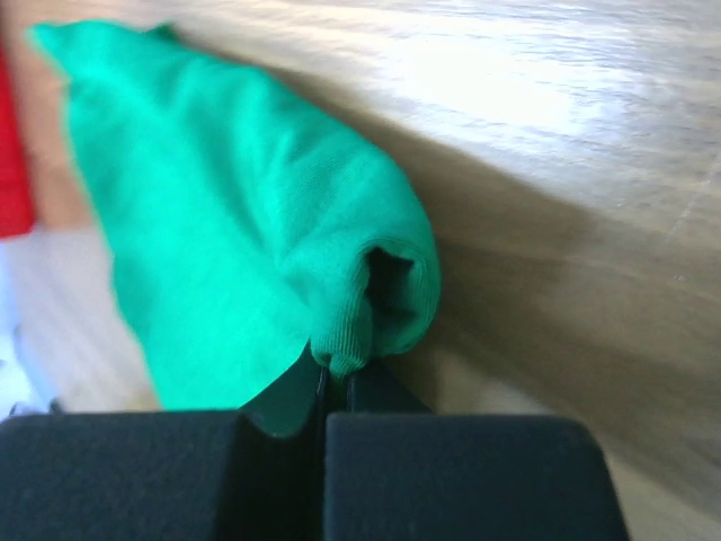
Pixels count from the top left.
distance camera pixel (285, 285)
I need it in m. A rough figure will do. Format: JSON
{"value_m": 0.18}

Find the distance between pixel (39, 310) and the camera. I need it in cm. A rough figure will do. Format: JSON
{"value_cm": 58}

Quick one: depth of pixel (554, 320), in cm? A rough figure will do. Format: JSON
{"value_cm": 13}

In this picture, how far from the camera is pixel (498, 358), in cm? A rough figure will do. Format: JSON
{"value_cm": 14}

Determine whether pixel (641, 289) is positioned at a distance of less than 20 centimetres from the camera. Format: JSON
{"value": true}

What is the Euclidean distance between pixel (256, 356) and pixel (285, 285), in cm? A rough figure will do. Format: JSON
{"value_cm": 4}

